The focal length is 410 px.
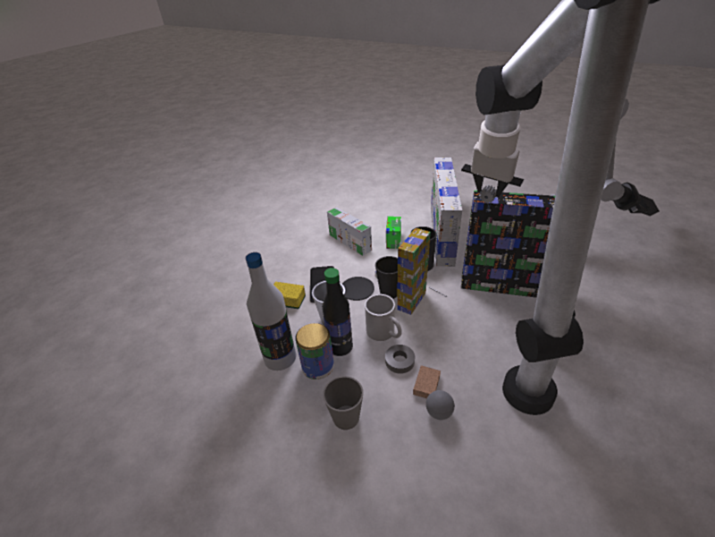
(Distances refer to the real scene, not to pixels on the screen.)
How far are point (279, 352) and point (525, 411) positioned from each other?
0.524m

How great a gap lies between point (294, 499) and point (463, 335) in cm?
51.7

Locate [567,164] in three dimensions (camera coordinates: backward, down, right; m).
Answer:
(-0.581, -0.146, 0.294)

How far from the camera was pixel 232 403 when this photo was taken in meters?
0.889

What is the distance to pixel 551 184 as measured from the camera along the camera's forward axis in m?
1.528

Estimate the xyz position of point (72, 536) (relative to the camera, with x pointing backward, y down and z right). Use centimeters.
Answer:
(-70.5, 45.5, -48.4)

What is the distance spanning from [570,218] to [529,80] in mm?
231

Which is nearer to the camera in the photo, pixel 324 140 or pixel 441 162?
pixel 441 162

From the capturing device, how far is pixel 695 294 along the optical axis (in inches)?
41.85

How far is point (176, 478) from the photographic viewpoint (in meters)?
0.772

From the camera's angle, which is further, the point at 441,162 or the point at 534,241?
the point at 441,162

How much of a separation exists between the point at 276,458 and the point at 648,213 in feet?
3.951

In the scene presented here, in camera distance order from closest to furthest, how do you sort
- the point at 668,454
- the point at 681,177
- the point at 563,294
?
the point at 563,294 < the point at 668,454 < the point at 681,177

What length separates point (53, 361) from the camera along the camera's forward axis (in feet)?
3.294

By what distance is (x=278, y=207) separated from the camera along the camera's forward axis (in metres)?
1.506

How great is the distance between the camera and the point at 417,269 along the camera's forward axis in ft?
3.260

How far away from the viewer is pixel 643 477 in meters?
0.730
